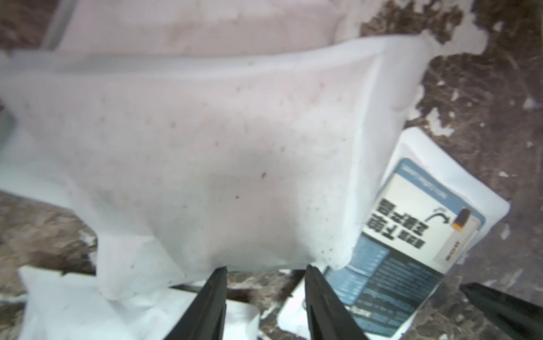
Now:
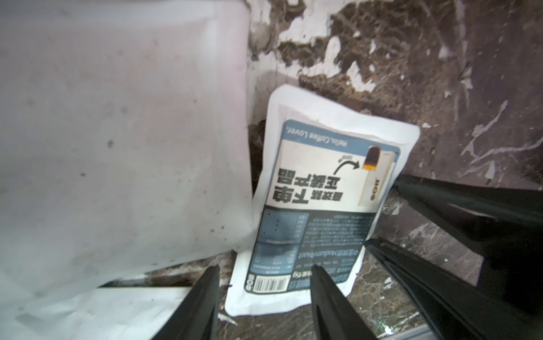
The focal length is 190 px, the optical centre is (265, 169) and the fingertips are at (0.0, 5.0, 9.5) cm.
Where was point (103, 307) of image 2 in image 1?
[176, 308]
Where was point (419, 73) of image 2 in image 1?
[500, 122]
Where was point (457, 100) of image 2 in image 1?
[540, 152]
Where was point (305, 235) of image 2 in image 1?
[377, 272]
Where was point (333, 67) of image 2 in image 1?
[414, 112]
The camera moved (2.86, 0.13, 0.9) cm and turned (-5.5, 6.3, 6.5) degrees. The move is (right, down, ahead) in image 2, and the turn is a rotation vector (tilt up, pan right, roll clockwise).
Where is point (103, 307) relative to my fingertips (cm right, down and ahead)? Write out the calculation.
In image 1: (176, 308)
Lens distortion: small
Without the rotation = (176, 308) rotated by (5.5, -6.3, -6.5) degrees = (172, 298)
Parallax in x = 172 - 103 = 69 px
Pixels from centre = 172 - 265 = -93 px
Depth = (focal length × move right - pixels from centre × move ahead) / parallax = (190 × 2.86 - (-93) × 0.9) / 69 = (543.4 - (-83.7)) / 69 = 627.1 / 69 = 9.1 cm
Right of the camera ≈ -7.7 cm
Down from the camera ≈ 6.2 cm
Offset = (right, down, depth) - fingertips = (-7.7, 6.2, 9.1) - (0.0, 5.0, 9.5) = (-7.7, 1.2, -0.4) cm
Between the fingers? no
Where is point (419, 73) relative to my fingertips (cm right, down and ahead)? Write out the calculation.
In image 1: (500, 122)
Lens distortion: small
Without the rotation = (500, 122) rotated by (5.5, -6.3, -6.5) degrees = (453, 86)
Parallax in x = 453 - 419 = 34 px
Pixels from centre = 453 - 265 = 188 px
Depth = (focal length × move right - pixels from centre × move ahead) / parallax = (190 × 2.86 - 188 × 0.9) / 34 = (543.4 - 169.2) / 34 = 374.2 / 34 = 11.0 cm
Right of the camera ≈ 8.9 cm
Down from the camera ≈ -5.2 cm
Offset = (right, down, depth) - fingertips = (8.9, -5.2, 11.0) - (0.0, 5.0, 9.5) = (8.9, -10.2, 1.5) cm
Between the fingers? no
